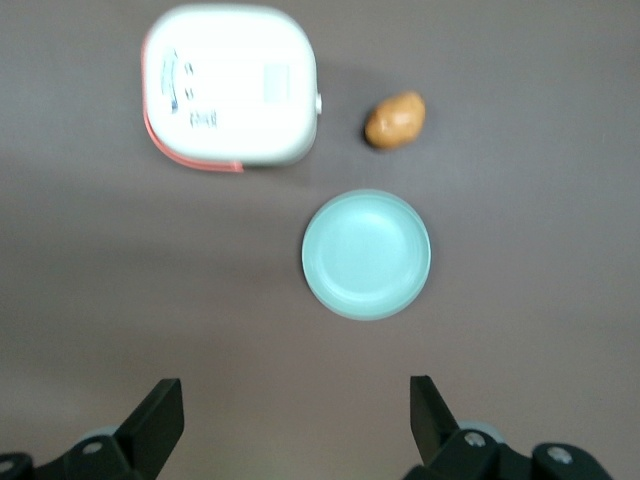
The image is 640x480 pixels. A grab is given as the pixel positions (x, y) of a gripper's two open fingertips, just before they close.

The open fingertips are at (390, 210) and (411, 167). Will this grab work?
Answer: No

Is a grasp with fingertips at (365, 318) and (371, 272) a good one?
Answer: Yes

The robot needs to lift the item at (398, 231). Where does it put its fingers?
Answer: [[303, 279], [354, 258]]

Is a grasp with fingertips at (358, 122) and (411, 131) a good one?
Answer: No

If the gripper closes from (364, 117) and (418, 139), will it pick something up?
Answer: Yes

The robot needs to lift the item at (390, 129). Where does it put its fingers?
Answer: [[385, 94], [404, 150]]

